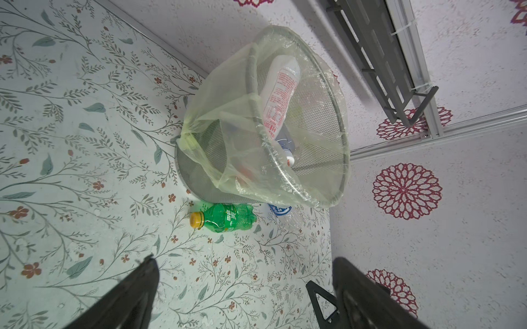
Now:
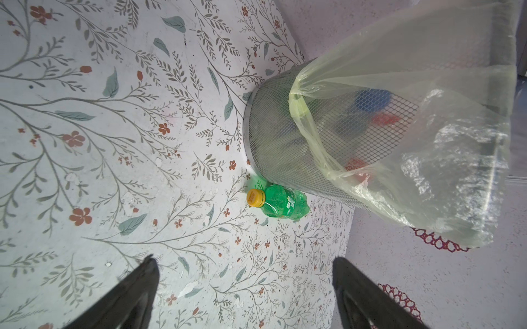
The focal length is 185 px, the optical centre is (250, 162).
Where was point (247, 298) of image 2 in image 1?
[216, 314]
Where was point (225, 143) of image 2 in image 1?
[160, 182]
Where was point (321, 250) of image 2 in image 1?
[297, 253]
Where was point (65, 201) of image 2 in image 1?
[16, 261]
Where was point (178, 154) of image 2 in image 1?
[114, 201]
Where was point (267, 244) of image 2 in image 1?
[227, 259]
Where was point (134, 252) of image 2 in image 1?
[85, 290]
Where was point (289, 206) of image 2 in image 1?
[230, 218]
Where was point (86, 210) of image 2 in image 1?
[36, 264]
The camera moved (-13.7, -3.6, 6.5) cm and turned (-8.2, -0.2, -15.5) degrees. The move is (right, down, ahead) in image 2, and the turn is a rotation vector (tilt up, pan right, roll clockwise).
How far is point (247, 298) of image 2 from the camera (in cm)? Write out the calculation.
In image 1: (216, 314)
Lens distortion: small, but non-square pixels can throw off triangulation
Depth by eye ≈ 36.7 cm
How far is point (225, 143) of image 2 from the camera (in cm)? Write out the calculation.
In image 1: (160, 182)
Lens distortion: small
Corrected for the turn = (160, 182) rotated by (8.2, 0.2, 15.5) degrees = (162, 131)
Parallax in x = 162 − 225 = -63 px
Pixels from centre = 162 − 250 = -88 px
Depth = (focal length × move right − pixels from centre × move ahead) ÷ parallax = (185 × (-13.7) − (-88) × 6.5) ÷ (-63) = (-2534.5 − (-572)) ÷ (-63) = -1962.5 ÷ (-63) = 31.2 cm
